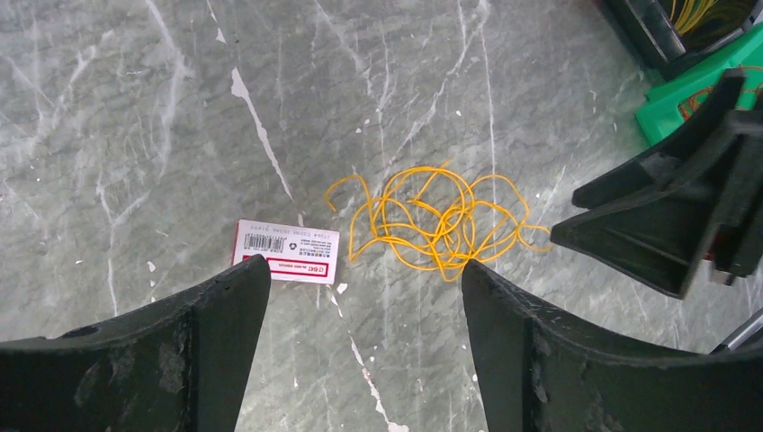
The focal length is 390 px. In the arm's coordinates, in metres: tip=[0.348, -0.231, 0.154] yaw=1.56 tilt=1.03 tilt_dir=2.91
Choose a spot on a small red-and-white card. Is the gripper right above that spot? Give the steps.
Small red-and-white card: pixel (298, 249)
Going straight down, the gripper lands at: (308, 261)
Error right in the picture ~ -0.008 m
Error up in the picture ~ 0.008 m
Picture right, in the arm's axes = (cos(yaw), sin(yaw)) = (cos(1.56), sin(1.56)) = (0.011, 1.000)
Picture up, in the arm's axes = (-sin(yaw), cos(yaw)) = (-1.000, 0.011)
Move = error right * picture right + error up * picture up = -0.008 * (0.011, 1.000) + 0.008 * (-1.000, 0.011) = (-0.008, -0.008) m
Goal = tip + move = (0.348, -0.231) + (-0.008, -0.008) = (0.340, -0.239) m
Length of the move = sqrt((-0.008)**2 + (-0.008)**2) = 0.011 m
Lined up (within 0.02 m)? 0.011 < 0.02, so yes
